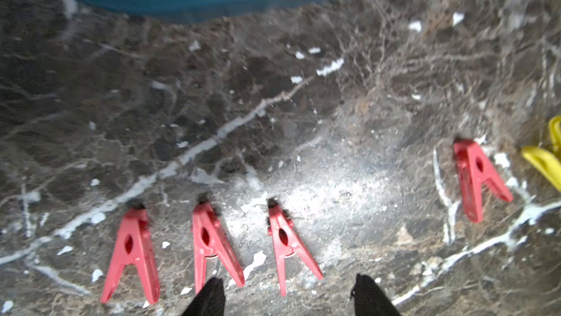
Operator: If the robot turned its wrist camera as little as possible so that the red clothespin at (133, 251) just slipped out of view, would it turn right or left?
Robot: Right
Operator: To pass between the red pin at (288, 244) and the red clothespin at (133, 251) without going around either, which side of the red pin at (288, 244) should the fingers skim past, right or left?
Robot: Left
